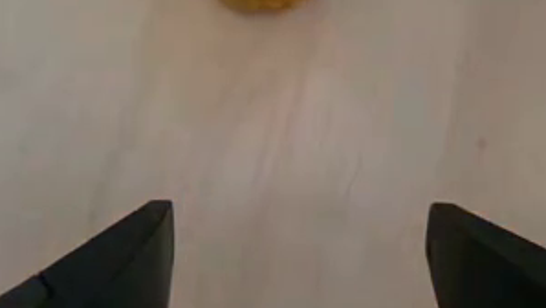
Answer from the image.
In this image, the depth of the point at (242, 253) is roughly 6.2 inches.
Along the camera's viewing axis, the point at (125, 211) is 5.9 inches out.
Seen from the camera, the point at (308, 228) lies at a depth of 6.4 inches.
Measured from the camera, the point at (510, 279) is 3.2 inches away.
